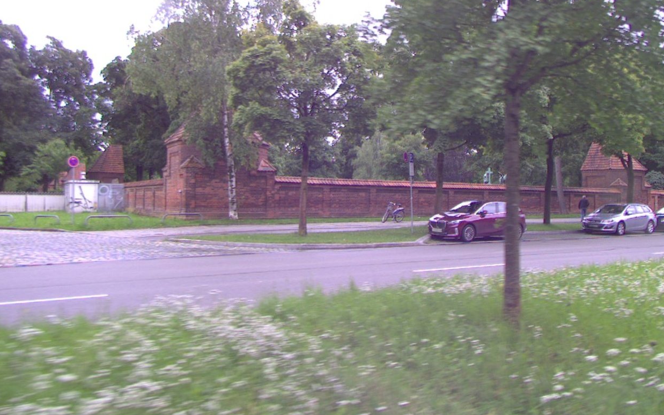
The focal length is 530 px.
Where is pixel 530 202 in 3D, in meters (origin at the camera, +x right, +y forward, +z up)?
(14.48, 38.38, 0.38)

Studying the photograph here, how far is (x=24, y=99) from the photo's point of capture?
57.2 m

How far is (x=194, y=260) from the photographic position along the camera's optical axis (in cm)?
1326

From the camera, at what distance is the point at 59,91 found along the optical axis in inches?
2153

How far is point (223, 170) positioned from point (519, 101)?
2221cm

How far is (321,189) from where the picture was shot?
2912cm

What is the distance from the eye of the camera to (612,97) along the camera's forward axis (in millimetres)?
5277

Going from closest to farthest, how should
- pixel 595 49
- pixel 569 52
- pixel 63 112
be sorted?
pixel 595 49 → pixel 569 52 → pixel 63 112

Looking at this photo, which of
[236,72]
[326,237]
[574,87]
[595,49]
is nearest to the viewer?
[595,49]

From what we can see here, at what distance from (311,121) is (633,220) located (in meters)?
18.4

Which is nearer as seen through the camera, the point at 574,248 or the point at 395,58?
the point at 395,58

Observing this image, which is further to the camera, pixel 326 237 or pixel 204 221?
pixel 204 221

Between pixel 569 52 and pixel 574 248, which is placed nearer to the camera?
pixel 569 52

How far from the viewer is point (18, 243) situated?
1652 cm

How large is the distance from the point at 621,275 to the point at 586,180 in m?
42.6

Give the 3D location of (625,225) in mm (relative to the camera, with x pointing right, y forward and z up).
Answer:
(14195, 25420, -858)

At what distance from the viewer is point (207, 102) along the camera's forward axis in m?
22.8

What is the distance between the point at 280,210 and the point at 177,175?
5488 mm

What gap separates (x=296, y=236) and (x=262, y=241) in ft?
5.12

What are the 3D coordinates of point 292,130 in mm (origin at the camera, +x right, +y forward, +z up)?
(-1275, 16700, 2348)

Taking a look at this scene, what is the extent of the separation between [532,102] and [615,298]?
2141mm

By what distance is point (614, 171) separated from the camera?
44.2m

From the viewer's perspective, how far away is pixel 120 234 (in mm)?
19847
